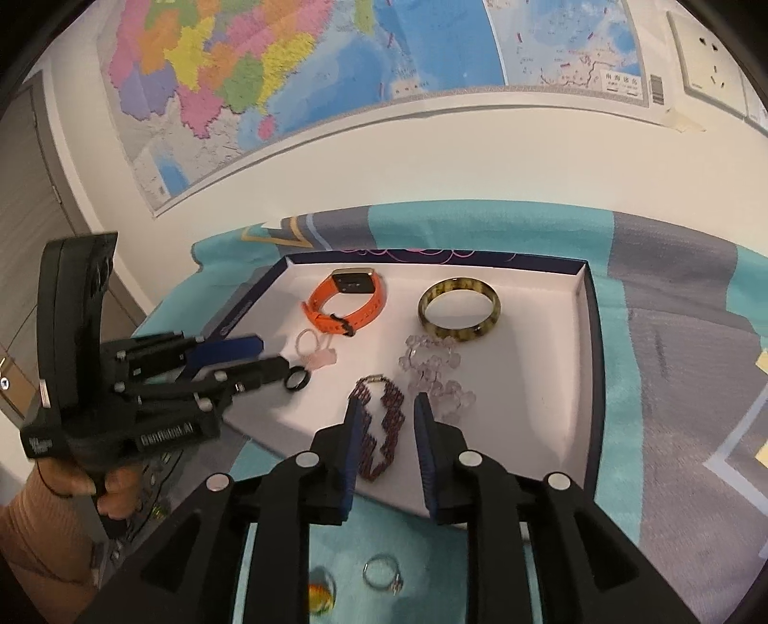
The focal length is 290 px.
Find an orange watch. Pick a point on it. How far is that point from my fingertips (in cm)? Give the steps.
Where the fingertips would meet: at (388, 412), depth ≈ 12.9 cm
Orange watch: at (345, 280), depth ≈ 25.7 cm
Forward = object depth - fingertip depth = 25.7 - 12.9 = 12.8 cm
Right of the fingertips ≈ -3.7 cm
Down from the fingertips ≈ -8.2 cm
Total distance = √(forward² + right² + down²) = √(12.8² + (-3.7)² + (-8.2)²) = 15.6 cm
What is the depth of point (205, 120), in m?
0.290
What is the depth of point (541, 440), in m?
0.135
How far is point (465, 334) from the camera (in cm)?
19.2
